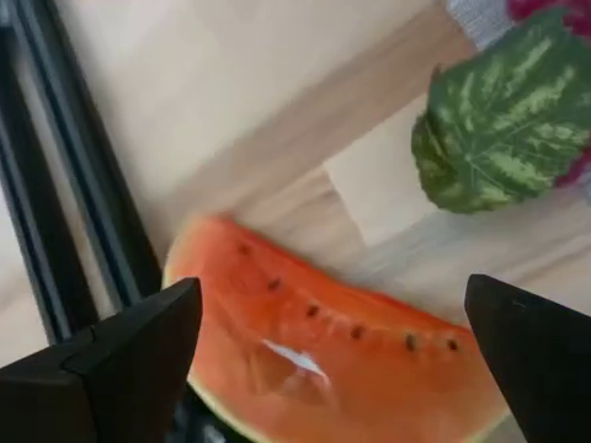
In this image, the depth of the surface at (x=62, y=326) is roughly 0.213 metres.
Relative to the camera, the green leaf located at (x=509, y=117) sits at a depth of 0.102 metres.
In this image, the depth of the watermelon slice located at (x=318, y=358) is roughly 0.146 metres.
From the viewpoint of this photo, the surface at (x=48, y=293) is 0.218 metres away.
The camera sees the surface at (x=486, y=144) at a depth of 0.106 metres.
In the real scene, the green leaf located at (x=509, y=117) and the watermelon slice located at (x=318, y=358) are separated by 0.101 metres, point to point.
